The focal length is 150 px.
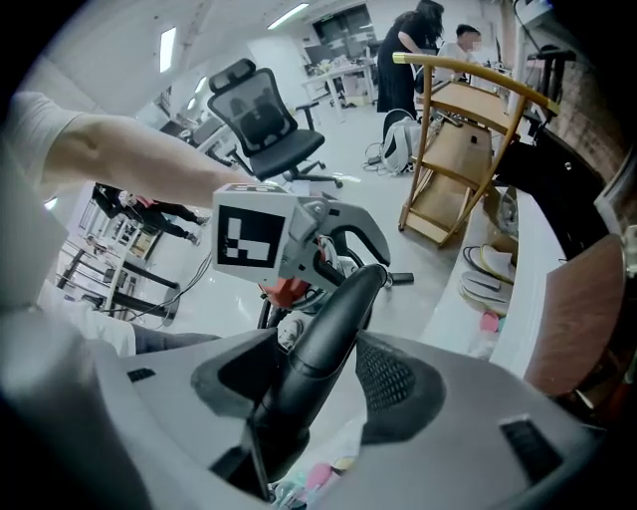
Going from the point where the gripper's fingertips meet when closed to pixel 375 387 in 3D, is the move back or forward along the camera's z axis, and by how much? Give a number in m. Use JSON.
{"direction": "back", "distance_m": 0.030}

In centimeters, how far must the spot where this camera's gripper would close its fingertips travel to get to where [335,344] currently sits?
2.3

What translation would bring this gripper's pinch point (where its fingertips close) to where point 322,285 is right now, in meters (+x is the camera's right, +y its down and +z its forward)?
(0.014, -0.017, 0.088)

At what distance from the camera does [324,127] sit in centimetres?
187.2

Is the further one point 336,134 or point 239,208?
point 336,134

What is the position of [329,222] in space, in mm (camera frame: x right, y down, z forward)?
(13, -37, 156)

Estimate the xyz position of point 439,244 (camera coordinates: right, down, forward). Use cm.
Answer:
(64.8, -7.1, 67.3)

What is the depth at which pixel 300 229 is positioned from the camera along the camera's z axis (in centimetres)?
13.2

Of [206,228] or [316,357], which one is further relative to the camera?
[206,228]

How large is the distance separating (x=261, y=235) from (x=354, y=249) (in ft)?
2.620

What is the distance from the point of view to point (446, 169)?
0.376 meters

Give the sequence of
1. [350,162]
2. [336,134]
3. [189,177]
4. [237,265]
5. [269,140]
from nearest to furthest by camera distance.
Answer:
[237,265] < [189,177] < [269,140] < [350,162] < [336,134]

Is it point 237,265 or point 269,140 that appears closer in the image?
point 237,265

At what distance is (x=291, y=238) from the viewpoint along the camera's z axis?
145 mm

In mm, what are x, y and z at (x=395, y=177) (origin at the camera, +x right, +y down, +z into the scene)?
(603, -618, 1008)

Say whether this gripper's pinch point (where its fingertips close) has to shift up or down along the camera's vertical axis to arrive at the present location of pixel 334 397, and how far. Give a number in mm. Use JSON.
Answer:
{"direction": "down", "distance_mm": 610}

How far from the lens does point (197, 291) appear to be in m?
1.223

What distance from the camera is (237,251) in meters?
0.122

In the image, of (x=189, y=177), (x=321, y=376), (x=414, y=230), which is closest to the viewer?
(x=321, y=376)

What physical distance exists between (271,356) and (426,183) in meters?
1.211

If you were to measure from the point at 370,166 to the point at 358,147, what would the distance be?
16.41 inches

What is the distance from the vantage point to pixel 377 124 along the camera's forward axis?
1.502 m

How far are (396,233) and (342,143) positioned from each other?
1.341 metres

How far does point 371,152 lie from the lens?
123.5cm

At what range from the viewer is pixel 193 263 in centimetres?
146.1

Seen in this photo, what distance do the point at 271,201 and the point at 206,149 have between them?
5.653 ft

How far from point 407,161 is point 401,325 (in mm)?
1078
